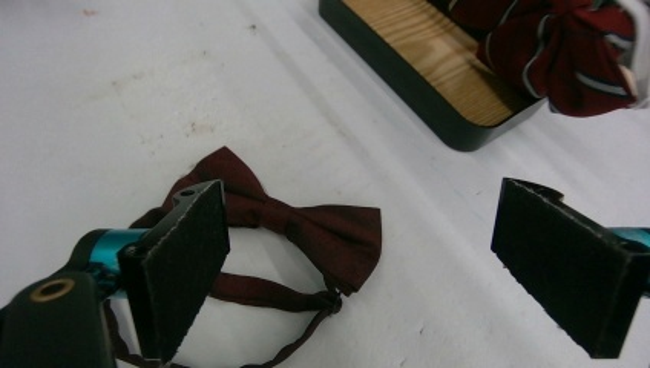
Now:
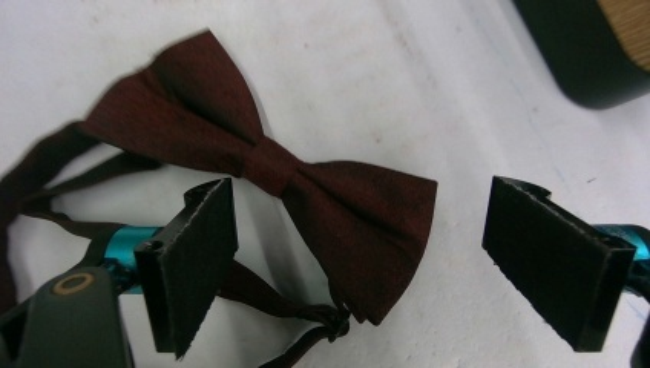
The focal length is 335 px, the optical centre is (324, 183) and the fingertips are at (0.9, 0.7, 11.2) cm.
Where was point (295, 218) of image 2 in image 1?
[294, 240]
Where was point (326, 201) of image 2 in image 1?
[312, 226]
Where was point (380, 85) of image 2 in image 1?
[334, 160]
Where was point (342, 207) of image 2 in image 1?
[324, 232]
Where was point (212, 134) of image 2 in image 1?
[238, 200]
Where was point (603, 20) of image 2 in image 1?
[445, 102]
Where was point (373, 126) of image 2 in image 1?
[334, 185]
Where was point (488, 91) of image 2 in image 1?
[401, 152]
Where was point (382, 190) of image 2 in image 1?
[346, 217]
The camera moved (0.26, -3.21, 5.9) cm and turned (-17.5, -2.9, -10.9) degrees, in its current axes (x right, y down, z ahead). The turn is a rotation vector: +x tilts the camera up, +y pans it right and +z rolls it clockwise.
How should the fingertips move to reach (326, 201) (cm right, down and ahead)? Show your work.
Match in image 1: (312, 226)
Lens distortion: small
Without the rotation = (312, 226) rotated by (17.5, 2.9, 10.9) degrees = (331, 122)
Parallax in y = 122 - 201 = -79 px
Pixels from centre = 122 - 183 = -61 px
Depth = (focal length * move down - pixels from centre * move ahead) / parallax = (335 * (-3.21) - (-61) * 5.9) / (-79) = (-1075.35 - (-359.9)) / (-79) = -715.45 / (-79) = 9.1 cm
Right of the camera = (x - centre x) * depth / focal length = (326 - 324) * 9.1 / 335 = 0.1 cm
Down from the camera = (y - centre y) * depth / focal length = (201 - 183) * 9.1 / 335 = 0.5 cm
Offset = (right, down, depth) - fingertips = (0.1, 0.5, 9.1) - (0.9, 0.7, 11.2) = (-0.8, -0.2, -2.1) cm
Would closing now pinch that exact spot? yes
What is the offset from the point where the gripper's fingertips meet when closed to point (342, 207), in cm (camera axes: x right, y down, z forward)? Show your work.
Match in image 1: (324, 232)
Lens distortion: small
Without the rotation = (324, 232) rotated by (17.5, 2.9, 10.9) degrees = (342, 130)
Parallax in y = 130 - 207 = -77 px
Pixels from centre = 130 - 183 = -53 px
Depth = (focal length * move down - pixels from centre * move ahead) / parallax = (335 * (-3.21) - (-53) * 5.9) / (-77) = (-1075.35 - (-312.7)) / (-77) = -762.65 / (-77) = 9.9 cm
Right of the camera = (x - centre x) * depth / focal length = (342 - 324) * 9.9 / 335 = 0.5 cm
Down from the camera = (y - centre y) * depth / focal length = (207 - 183) * 9.9 / 335 = 0.7 cm
Offset = (right, down, depth) - fingertips = (0.5, 0.7, 9.9) - (0.9, 0.7, 11.2) = (-0.4, 0.0, -1.3) cm
Would closing now pinch that exact spot? yes
